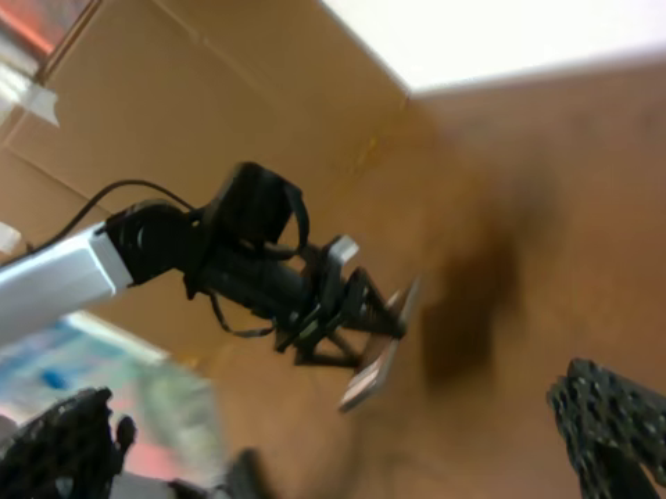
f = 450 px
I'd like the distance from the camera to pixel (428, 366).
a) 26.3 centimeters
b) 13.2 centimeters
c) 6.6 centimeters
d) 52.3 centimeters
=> d
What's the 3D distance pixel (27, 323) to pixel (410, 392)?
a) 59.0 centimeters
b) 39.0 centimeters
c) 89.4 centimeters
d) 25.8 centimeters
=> b
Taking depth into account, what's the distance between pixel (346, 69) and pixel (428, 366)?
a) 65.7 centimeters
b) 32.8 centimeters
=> a
